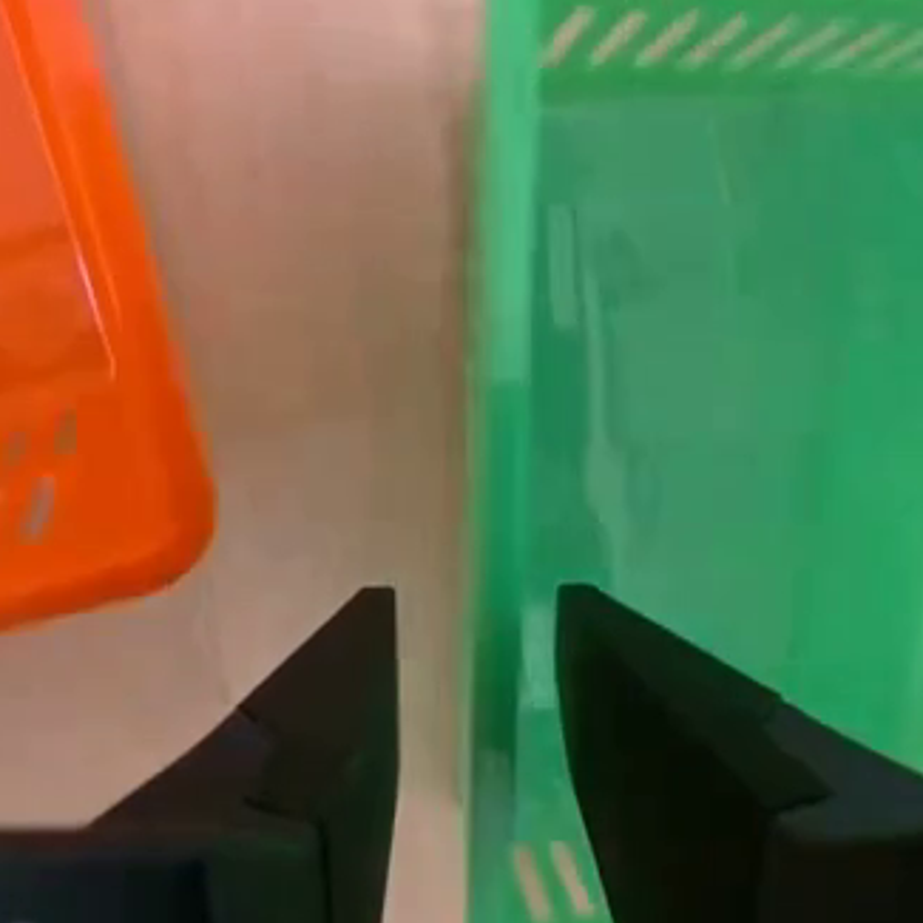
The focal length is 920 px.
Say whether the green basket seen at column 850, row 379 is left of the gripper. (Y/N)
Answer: N
